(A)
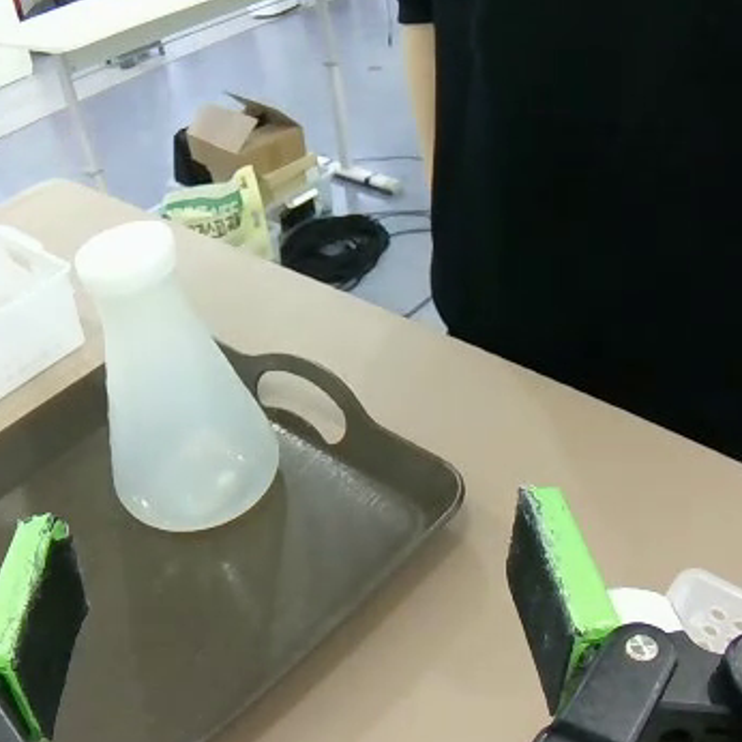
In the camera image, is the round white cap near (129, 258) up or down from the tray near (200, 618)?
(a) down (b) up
b
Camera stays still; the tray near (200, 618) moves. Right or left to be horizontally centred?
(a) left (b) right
b
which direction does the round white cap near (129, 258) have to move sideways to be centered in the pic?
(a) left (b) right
b
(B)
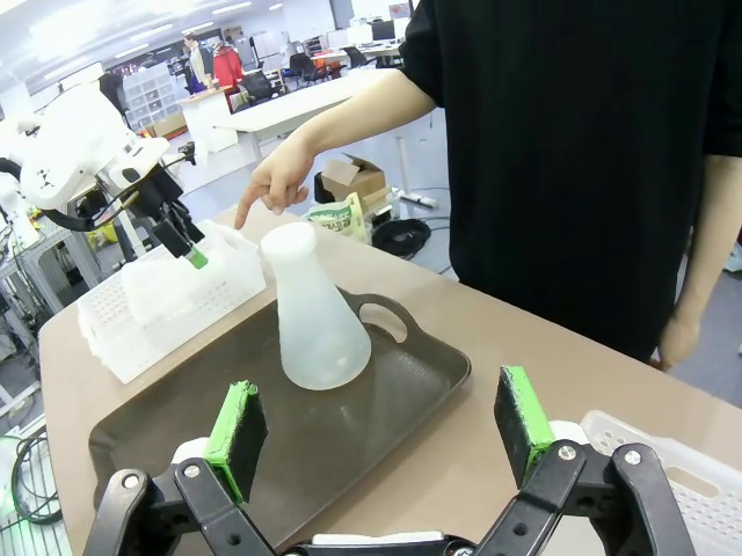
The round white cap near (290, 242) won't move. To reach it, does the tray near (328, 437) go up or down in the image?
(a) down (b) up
b
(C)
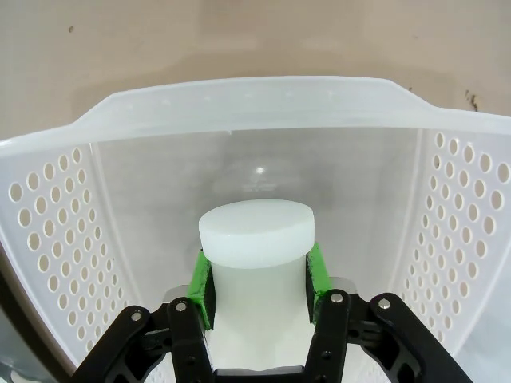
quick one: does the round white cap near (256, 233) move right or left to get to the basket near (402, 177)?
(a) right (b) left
a
